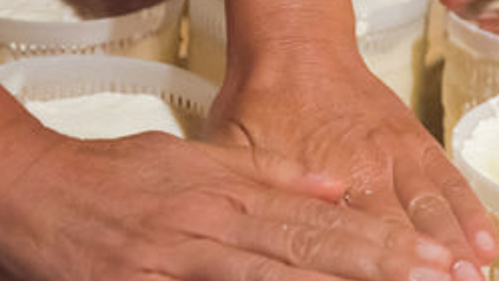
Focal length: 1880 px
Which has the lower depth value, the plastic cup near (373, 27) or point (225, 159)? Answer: point (225, 159)
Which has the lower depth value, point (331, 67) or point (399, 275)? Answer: point (399, 275)
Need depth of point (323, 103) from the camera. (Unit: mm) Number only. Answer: 768
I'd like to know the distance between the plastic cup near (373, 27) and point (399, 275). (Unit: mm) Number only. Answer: 232
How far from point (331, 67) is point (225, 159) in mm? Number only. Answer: 81
